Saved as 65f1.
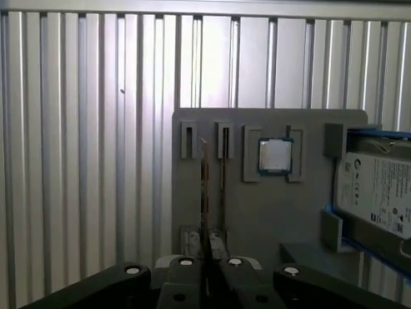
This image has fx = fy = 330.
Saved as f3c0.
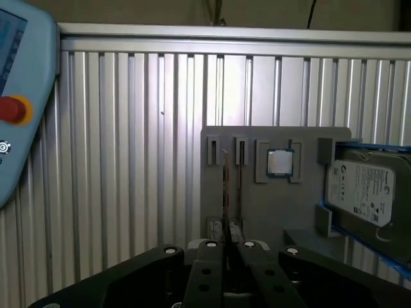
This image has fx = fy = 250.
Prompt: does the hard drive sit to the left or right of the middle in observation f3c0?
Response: Right

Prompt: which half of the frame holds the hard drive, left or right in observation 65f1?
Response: Right

